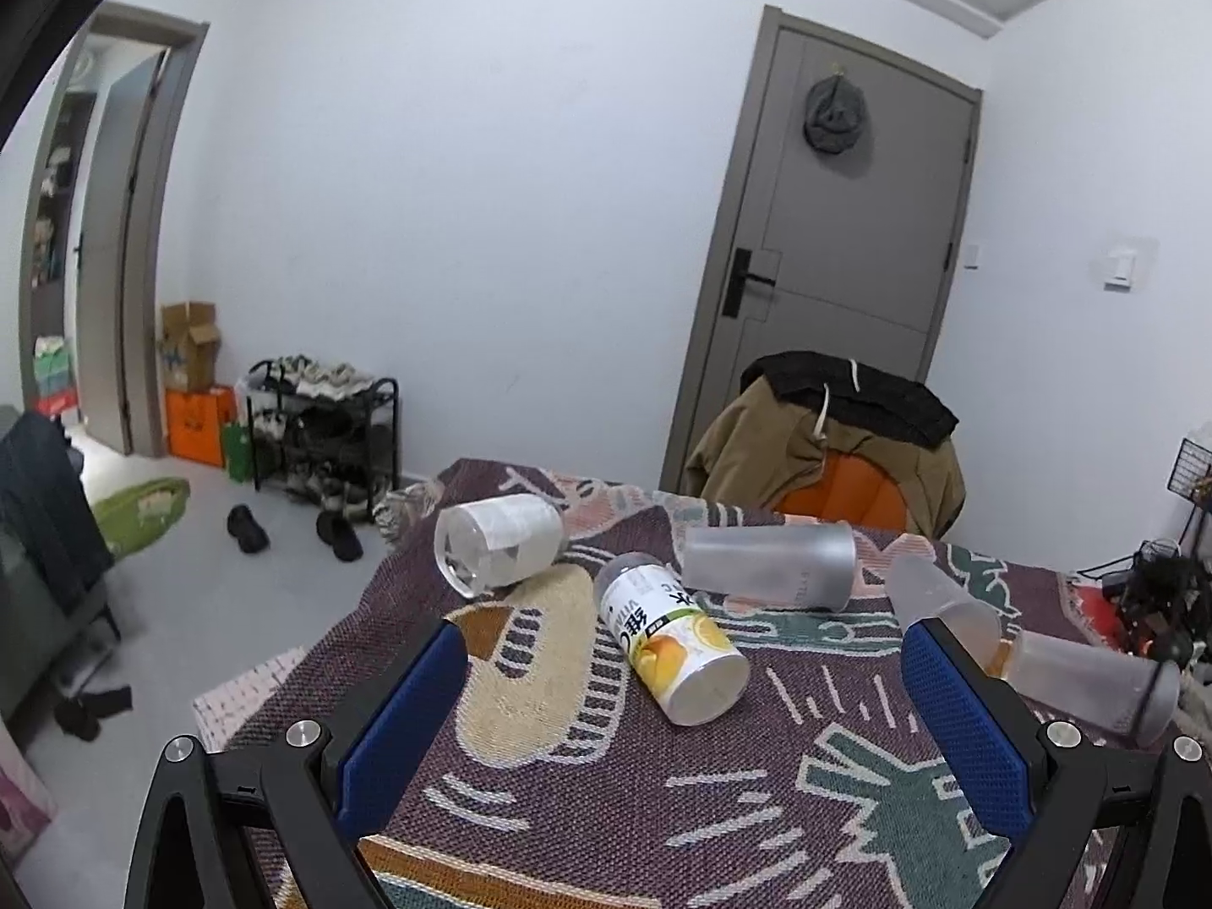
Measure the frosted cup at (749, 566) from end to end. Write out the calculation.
Physical span ≈ 15.2 cm
Endpoints: (682, 566), (854, 566)
Apparent span = 854 − 682 = 172 px
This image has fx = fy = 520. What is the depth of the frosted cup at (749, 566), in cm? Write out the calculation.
Distance = focal length × physical span / apparent span = 520 × 15.2 / 172 = 46.0 cm
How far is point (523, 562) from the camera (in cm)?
39.6
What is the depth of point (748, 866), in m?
0.217
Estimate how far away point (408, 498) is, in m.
0.494
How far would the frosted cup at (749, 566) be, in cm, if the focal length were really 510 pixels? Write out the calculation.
Distance = focal length × physical span / apparent span = 510 × 15.2 / 172 = 45.1 cm
